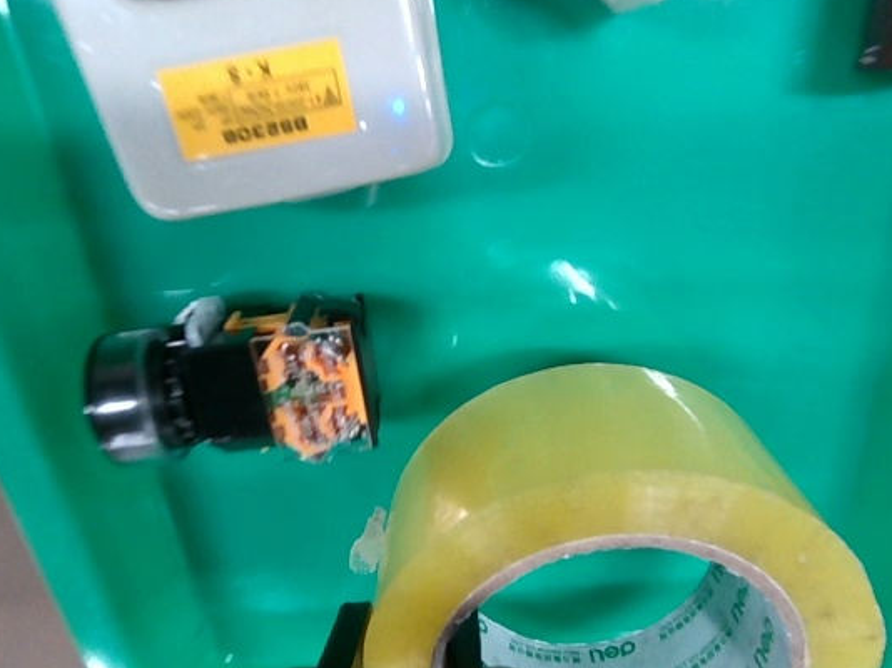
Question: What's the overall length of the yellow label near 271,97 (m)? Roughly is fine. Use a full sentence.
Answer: The physical length of the yellow label near 271,97 comes to roughly 0.03 meters.

